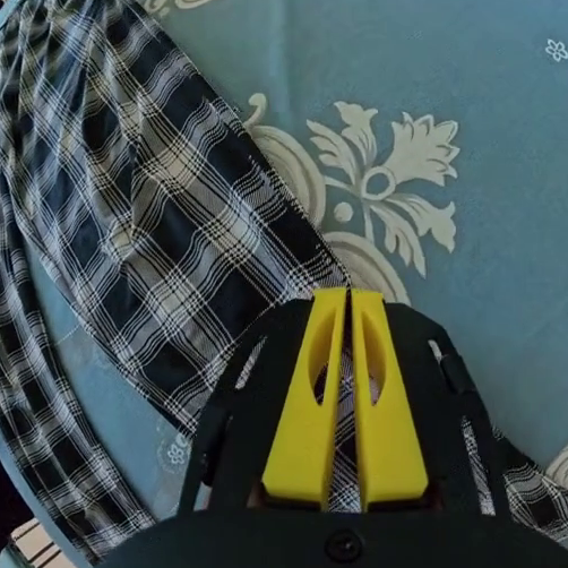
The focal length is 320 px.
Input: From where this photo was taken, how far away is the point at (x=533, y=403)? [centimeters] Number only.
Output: 16.8
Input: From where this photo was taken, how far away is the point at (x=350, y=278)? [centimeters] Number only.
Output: 20.3
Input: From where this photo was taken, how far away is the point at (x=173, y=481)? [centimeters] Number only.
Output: 24.3
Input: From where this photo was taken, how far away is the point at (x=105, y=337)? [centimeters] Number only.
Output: 25.5
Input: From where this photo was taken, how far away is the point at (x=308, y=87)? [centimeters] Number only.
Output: 20.7
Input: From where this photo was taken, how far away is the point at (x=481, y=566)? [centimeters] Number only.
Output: 3.3
